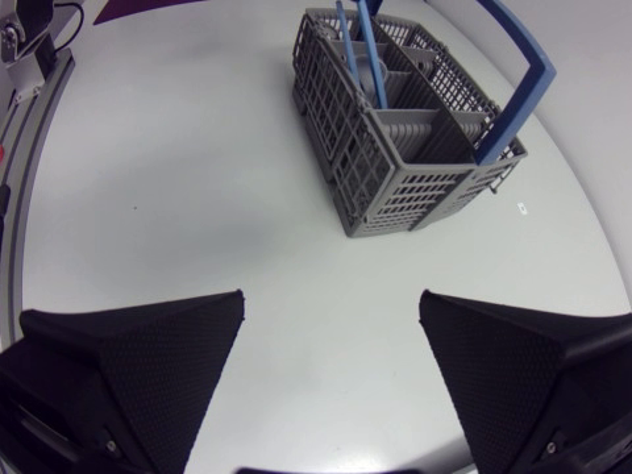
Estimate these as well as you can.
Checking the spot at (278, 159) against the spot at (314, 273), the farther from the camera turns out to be the spot at (278, 159).
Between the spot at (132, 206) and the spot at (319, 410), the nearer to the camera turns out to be the spot at (319, 410).
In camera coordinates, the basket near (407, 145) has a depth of 0.238m.
